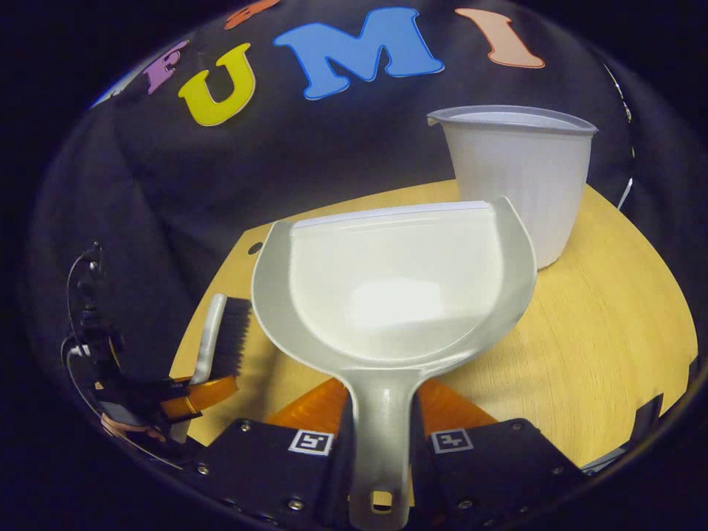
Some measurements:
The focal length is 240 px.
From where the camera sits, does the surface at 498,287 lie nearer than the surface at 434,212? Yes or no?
Yes.
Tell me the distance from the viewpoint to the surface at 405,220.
6.9 inches.
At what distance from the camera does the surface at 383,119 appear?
17.3 inches.
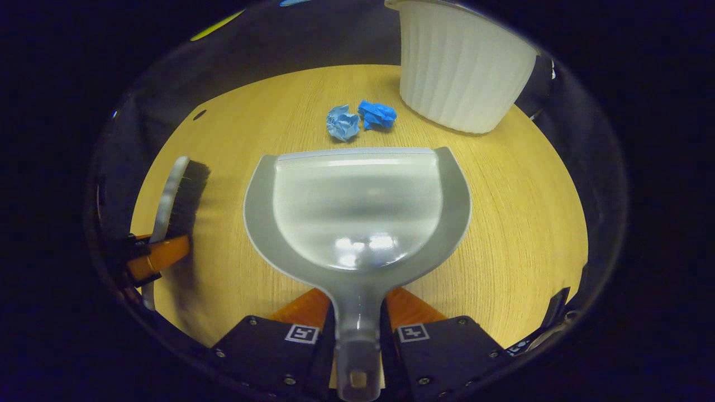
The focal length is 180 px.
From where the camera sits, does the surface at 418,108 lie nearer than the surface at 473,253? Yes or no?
No.
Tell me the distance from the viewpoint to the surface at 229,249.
6.0 inches.
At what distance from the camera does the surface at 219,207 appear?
6.8 inches.
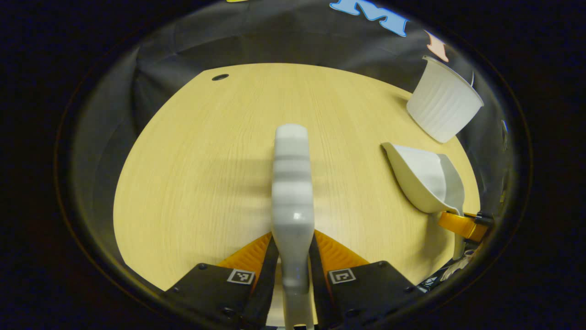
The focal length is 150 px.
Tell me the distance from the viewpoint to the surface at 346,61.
15.9 inches.
